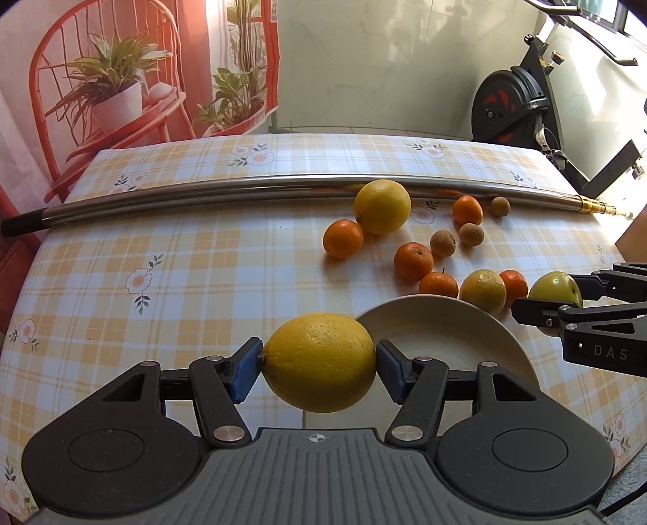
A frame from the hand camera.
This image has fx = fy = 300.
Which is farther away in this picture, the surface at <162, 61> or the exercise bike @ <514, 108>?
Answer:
That's the exercise bike @ <514, 108>.
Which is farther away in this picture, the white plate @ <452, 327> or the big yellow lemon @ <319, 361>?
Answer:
That's the white plate.
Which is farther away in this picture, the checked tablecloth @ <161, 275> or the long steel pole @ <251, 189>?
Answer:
That's the long steel pole.
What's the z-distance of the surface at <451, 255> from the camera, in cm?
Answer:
29 centimeters, roughly.
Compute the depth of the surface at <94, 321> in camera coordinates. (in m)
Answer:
Roughly 0.24 meters from the viewpoint.
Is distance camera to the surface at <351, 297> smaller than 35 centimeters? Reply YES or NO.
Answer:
YES
